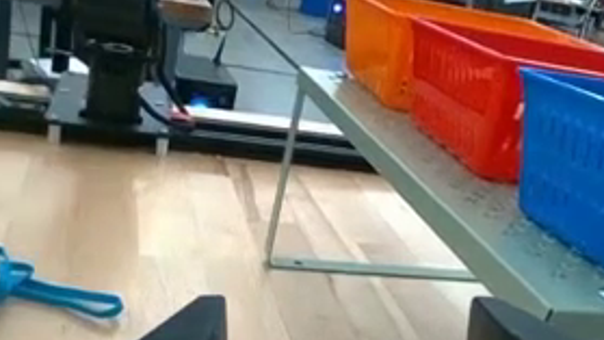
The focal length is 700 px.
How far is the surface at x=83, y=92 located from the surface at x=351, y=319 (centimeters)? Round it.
45
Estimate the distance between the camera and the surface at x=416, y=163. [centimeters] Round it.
33
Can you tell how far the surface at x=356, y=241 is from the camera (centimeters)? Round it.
62
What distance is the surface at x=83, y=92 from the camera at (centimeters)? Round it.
79
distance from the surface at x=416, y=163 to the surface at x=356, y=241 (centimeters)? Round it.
29
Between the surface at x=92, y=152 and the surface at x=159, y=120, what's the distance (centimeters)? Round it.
9
